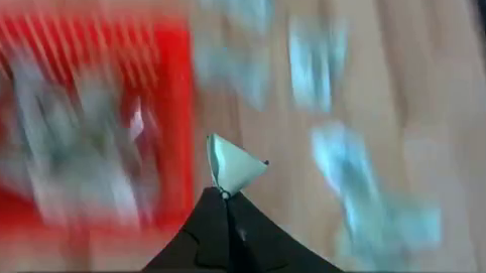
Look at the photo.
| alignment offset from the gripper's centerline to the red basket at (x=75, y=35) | left 7.7 centimeters; up 5.4 centimeters |
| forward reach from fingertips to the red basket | 9.2 centimeters |
